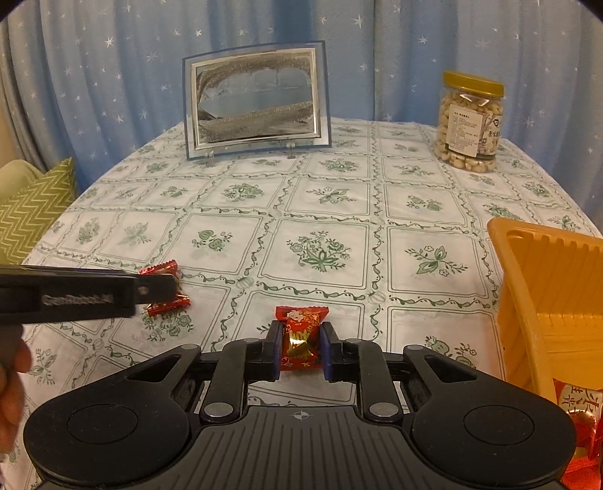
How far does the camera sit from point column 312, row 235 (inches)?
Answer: 9.7
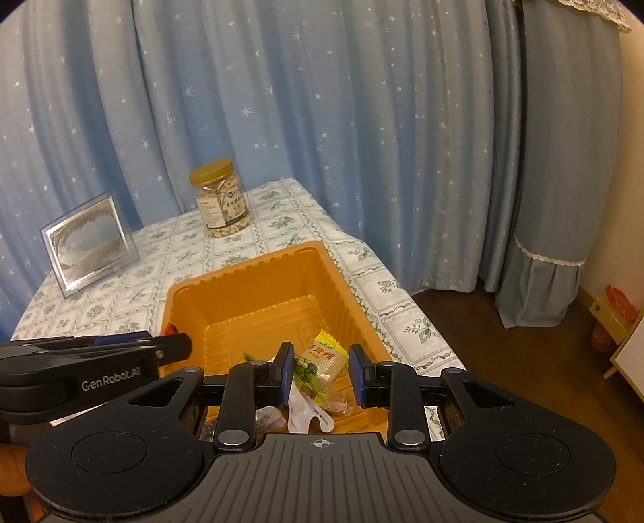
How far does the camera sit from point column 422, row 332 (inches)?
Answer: 12.6
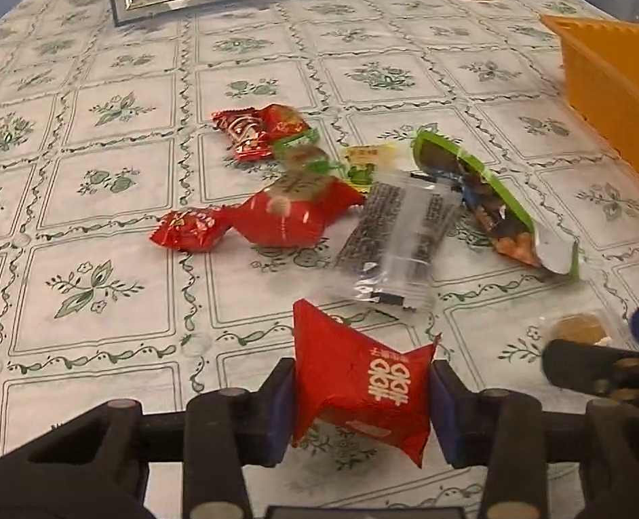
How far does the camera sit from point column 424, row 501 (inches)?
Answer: 6.4
